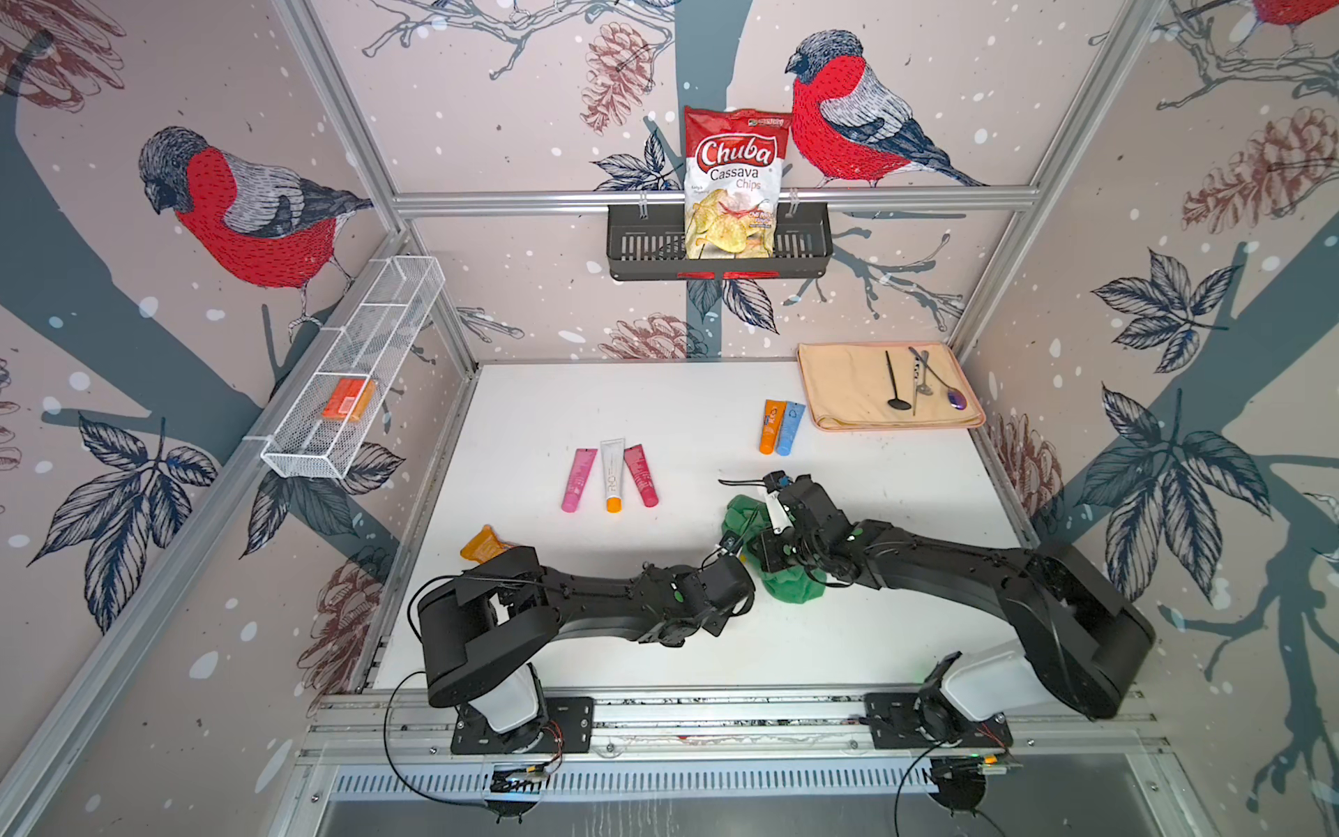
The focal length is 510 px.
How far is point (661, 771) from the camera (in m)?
0.717
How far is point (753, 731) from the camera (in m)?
0.745
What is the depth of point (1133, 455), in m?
0.780
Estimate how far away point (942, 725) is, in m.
0.653
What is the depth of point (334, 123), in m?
0.819
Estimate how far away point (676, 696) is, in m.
0.778
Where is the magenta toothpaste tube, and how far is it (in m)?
(585, 457), 1.055 m
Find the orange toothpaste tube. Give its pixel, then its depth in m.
(773, 420), 1.099 m
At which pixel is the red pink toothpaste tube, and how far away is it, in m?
(634, 455), 1.051 m
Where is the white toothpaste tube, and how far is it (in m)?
(612, 450), 1.057 m
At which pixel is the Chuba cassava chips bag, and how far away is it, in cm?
(734, 158), 86.3 cm
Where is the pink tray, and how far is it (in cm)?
(899, 385), 118.1 cm
